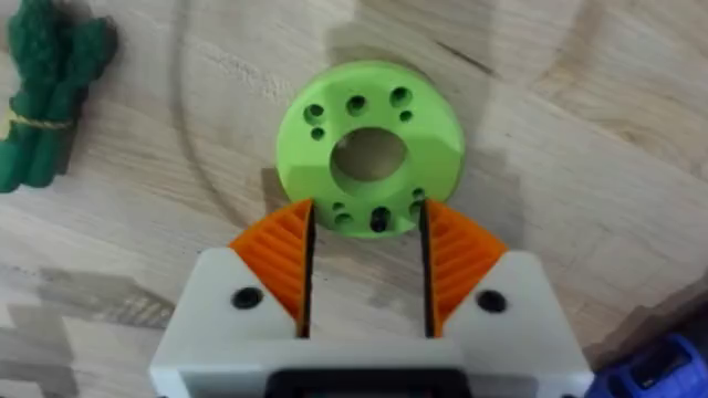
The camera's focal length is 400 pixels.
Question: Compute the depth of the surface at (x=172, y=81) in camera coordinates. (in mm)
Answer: About 192 millimetres.

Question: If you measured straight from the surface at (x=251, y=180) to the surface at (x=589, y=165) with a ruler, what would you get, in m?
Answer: Straight line: 0.176 metres.

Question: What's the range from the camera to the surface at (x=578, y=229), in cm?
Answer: It's about 22.8 centimetres away.

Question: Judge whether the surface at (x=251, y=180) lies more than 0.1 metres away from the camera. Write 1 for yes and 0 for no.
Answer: 1

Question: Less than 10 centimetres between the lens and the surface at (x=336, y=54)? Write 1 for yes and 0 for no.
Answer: 0

